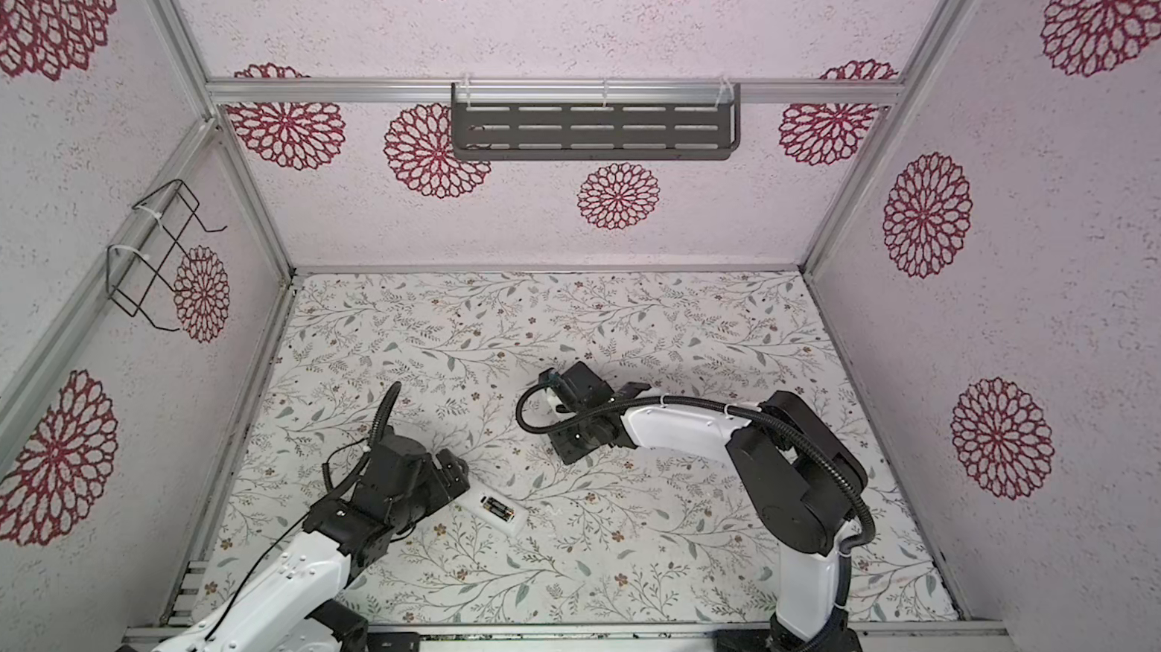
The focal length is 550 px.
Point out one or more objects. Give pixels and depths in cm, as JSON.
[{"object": "black AAA battery", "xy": [497, 507], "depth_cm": 87.7}]
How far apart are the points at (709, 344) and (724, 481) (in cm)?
29.2
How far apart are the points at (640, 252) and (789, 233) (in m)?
0.325
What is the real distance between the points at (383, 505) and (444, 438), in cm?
32.9
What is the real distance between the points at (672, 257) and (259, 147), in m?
0.888
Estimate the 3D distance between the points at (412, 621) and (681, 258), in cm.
91.0
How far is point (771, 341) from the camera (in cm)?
111.3
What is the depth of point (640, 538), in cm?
86.8
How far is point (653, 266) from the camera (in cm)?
127.1
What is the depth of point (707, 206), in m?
1.164
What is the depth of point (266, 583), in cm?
51.7
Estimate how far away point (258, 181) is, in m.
1.095
